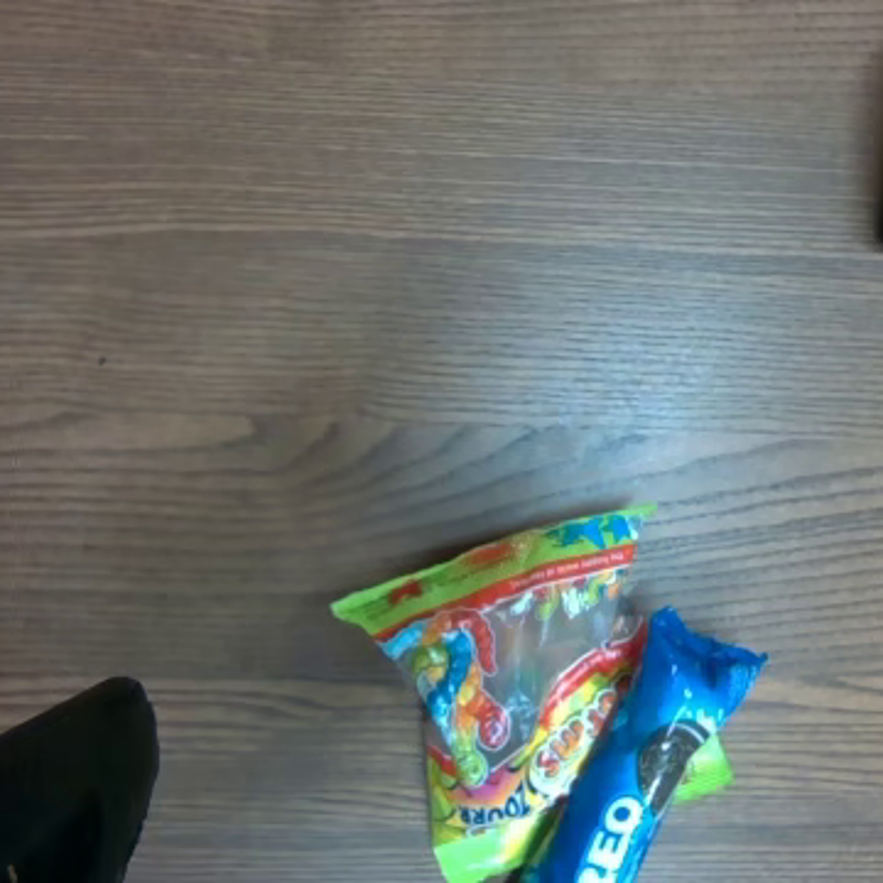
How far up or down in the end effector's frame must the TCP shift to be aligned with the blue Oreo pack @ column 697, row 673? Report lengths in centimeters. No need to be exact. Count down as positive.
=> 17
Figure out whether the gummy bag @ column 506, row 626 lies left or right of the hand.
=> left
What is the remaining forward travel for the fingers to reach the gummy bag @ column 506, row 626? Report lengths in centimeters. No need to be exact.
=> 19
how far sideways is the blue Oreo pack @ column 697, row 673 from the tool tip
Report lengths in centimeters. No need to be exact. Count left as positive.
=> -6
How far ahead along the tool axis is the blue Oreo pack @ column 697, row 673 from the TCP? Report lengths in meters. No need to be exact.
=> 0.19
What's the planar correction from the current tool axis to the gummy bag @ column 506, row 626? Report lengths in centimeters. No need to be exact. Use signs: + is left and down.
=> [2, 14]
